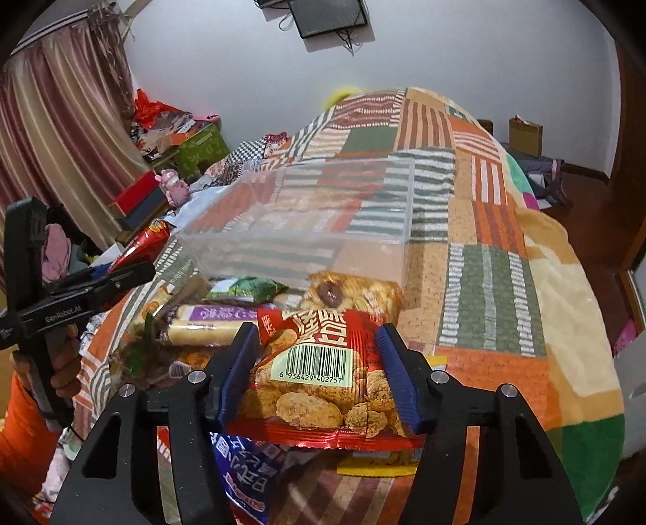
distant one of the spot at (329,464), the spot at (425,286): the spot at (425,286)
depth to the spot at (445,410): 57 mm
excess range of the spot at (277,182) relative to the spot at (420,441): 315 mm
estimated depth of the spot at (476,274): 203 mm
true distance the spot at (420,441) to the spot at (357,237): 140 mm
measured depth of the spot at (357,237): 181 mm
